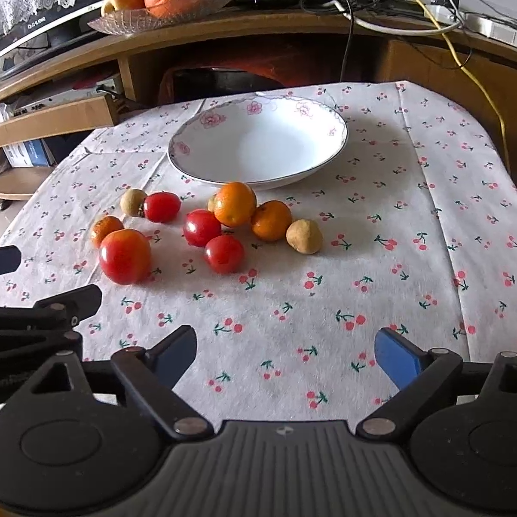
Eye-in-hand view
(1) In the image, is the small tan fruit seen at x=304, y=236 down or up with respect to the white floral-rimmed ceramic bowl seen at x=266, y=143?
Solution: down
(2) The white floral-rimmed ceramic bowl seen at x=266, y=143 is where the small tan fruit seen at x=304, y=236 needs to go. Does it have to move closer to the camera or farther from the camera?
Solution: farther
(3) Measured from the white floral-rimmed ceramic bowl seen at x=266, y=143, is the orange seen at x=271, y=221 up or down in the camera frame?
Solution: down
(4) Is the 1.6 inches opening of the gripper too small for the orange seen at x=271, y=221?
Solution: no
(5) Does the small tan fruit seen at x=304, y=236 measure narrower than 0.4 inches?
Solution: no
